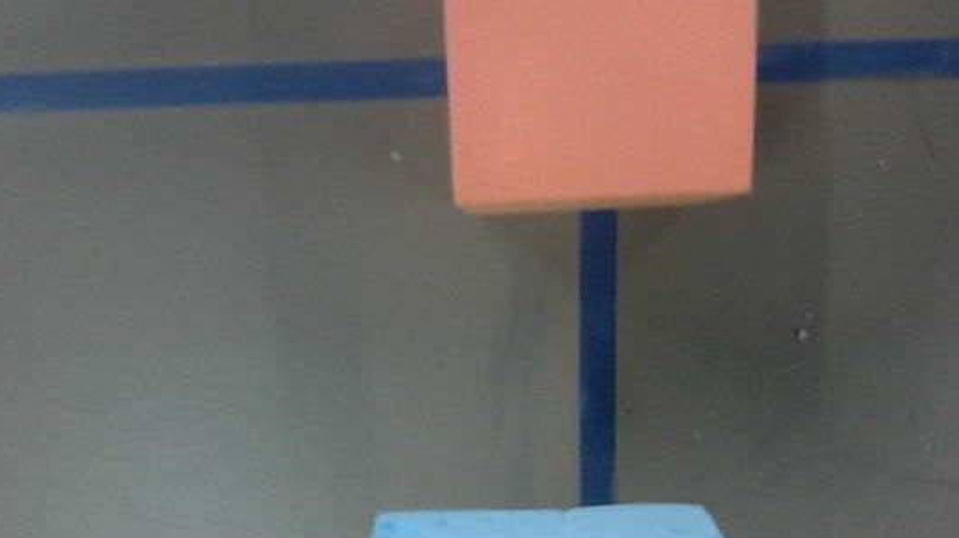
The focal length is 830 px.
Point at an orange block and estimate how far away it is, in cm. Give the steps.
Pixel: (602, 72)
Edge pixels: (449, 84), (754, 84)
Apparent span = 754 - 449 = 305 px
Actual span ≈ 6.4 cm
Distance = focal length * actual span / apparent span = 830 * 6.4 / 305 = 17.4 cm
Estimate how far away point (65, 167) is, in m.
0.237
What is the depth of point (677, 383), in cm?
23.8
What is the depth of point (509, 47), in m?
0.174
